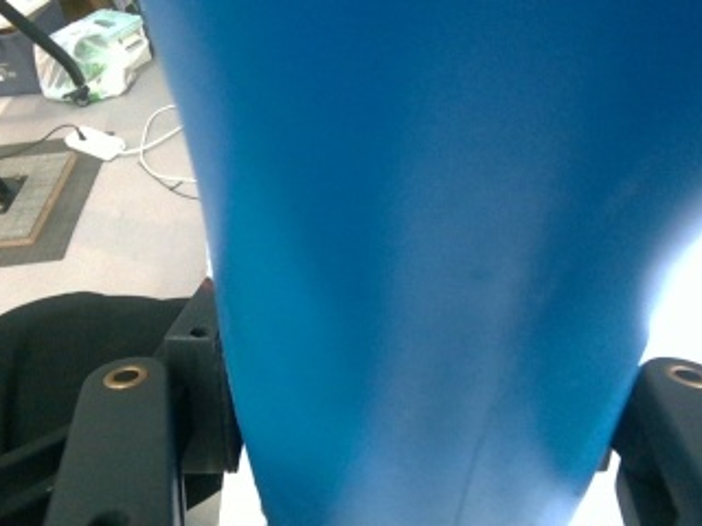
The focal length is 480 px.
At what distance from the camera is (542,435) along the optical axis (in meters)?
0.064

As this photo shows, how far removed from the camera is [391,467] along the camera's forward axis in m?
0.065

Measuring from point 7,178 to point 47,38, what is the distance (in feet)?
2.513

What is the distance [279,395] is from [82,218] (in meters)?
1.965

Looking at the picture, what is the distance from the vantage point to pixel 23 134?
87.77 inches

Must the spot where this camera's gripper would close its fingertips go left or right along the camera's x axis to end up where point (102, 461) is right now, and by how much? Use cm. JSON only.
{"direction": "left", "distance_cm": 3.4}

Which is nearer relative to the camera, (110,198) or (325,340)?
(325,340)

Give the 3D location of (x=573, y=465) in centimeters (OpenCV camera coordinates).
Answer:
(3.3, 3.0, 7.1)

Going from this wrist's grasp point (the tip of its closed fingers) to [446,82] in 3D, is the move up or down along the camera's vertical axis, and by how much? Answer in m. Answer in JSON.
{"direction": "up", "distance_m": 0.020}

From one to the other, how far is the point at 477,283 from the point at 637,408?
4.5 cm

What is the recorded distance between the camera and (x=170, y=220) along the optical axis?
1.673 meters

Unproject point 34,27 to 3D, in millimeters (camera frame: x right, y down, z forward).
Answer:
(-1479, -1101, 2152)

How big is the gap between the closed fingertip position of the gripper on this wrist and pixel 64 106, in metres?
2.824

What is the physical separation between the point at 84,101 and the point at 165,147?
775 millimetres

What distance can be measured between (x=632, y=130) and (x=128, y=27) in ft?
9.951

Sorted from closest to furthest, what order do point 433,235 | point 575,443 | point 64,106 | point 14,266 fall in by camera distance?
point 433,235, point 575,443, point 14,266, point 64,106

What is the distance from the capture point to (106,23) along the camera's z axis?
249.3 cm

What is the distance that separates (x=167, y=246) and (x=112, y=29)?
62.05 inches

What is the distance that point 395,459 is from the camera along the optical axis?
64mm

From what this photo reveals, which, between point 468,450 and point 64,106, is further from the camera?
point 64,106

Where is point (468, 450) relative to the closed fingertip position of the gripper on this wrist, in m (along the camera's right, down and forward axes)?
(0.011, 0.018, -0.050)

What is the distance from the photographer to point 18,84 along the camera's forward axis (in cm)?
244.0

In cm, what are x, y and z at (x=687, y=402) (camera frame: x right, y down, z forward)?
(4.8, 2.0, 6.9)

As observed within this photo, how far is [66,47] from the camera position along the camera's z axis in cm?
237.3

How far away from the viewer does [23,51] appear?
230.6 cm

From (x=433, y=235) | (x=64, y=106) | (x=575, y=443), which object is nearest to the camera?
(x=433, y=235)
